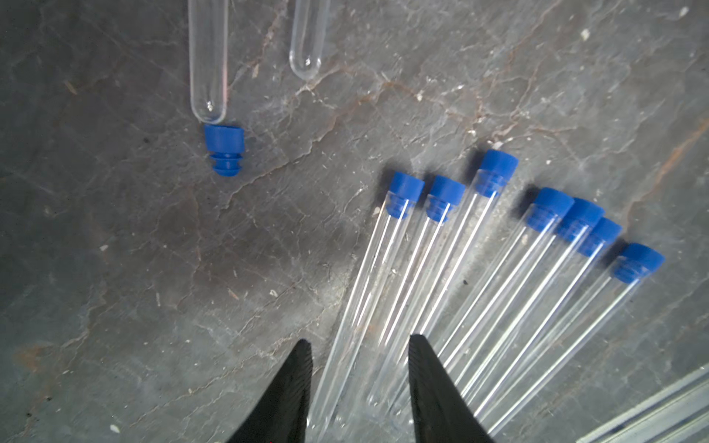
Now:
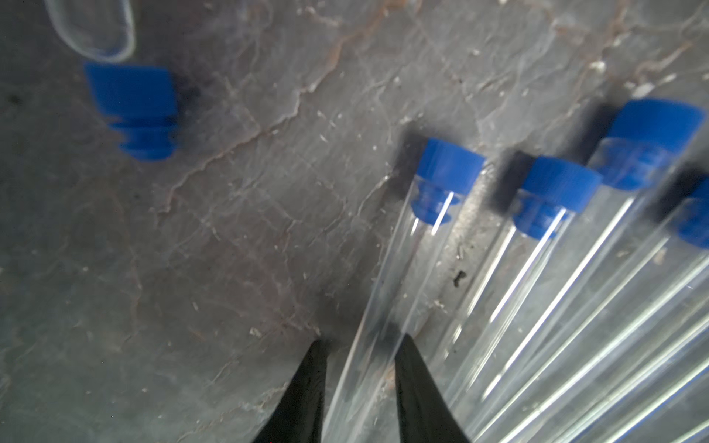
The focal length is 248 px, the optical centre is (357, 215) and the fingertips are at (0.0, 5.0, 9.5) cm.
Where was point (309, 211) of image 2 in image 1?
[314, 209]
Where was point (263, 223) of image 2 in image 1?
[285, 217]
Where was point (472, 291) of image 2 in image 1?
[411, 261]
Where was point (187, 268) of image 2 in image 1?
[233, 246]
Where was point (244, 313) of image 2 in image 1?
[267, 278]
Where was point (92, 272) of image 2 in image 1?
[169, 249]
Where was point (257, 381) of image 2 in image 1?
[271, 332]
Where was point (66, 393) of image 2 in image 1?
[128, 344]
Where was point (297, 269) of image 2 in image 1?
[305, 247]
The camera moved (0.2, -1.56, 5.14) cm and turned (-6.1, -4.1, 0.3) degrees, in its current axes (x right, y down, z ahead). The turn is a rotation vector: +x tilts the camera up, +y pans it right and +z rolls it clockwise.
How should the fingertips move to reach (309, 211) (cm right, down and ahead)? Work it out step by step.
In image 1: (314, 209)
Lens distortion: small
Corrected for the turn = (314, 209) rotated by (6.1, 4.1, -0.3) degrees = (332, 183)
Shift in y = 183 - 211 = -28 px
Pixels from centre = 183 - 215 = -32 px
Depth = (focal length · move down - pixels from centre · move ahead) / shift = (248 · (-1.56) - (-32) · 5.14) / (-28) = (-386.88 - (-164.48)) / (-28) = -222.4 / (-28) = 7.9 cm
Right of the camera = (x - centre x) · depth / focal length = (309 - 357) · 7.9 / 248 = -1.5 cm
Down from the camera = (y - centre y) · depth / focal length = (211 - 215) · 7.9 / 248 = -0.1 cm
Offset = (right, down, depth) - fingertips = (-1.5, -0.1, 7.9) - (0.0, 5.0, 9.5) = (-1.5, -5.1, -1.6) cm
If I closed now, would that point be between the fingertips? no
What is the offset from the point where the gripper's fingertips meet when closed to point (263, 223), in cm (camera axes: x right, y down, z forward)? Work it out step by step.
In image 1: (285, 217)
Lens distortion: small
Corrected for the turn = (285, 217) rotated by (6.1, 4.1, -0.3) degrees = (304, 191)
Shift in x = 304 - 263 = 41 px
Pixels from centre = 304 - 357 = -53 px
Depth = (focal length · move right - pixels from centre · move ahead) / shift = (248 · 0.2 - (-53) · 5.14) / 41 = (49.6 - (-272.42)) / 41 = 322.02 / 41 = 7.9 cm
Right of the camera = (x - centre x) · depth / focal length = (263 - 357) · 7.9 / 248 = -3.0 cm
Down from the camera = (y - centre y) · depth / focal length = (223 - 215) · 7.9 / 248 = 0.3 cm
Offset = (right, down, depth) - fingertips = (-3.0, 0.3, 7.9) - (0.0, 5.0, 9.5) = (-3.0, -4.7, -1.6) cm
If I closed now, would that point be between the fingertips? no
